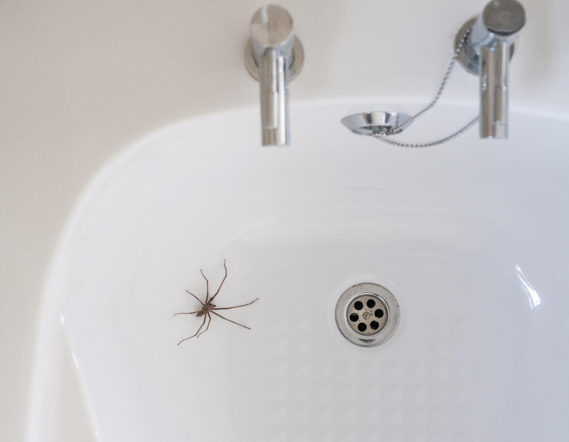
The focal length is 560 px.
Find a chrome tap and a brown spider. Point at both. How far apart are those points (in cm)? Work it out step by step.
Chrome tap: at (274, 68), depth ≈ 42.0 cm
Brown spider: at (211, 307), depth ≈ 63.1 cm
Offset in the image plane ≈ 22.5 cm
Depth offset = 63.1 − 42.0 = 21.1 cm
Straight-line distance = √(offset in the image plane² + depth offset²) = √(22.5² + 21.1²) = 30.8 cm
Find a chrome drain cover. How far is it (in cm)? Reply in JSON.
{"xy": [367, 314], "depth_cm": 65.1}
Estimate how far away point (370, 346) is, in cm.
64.0
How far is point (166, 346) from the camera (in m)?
0.60
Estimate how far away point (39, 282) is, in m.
0.48
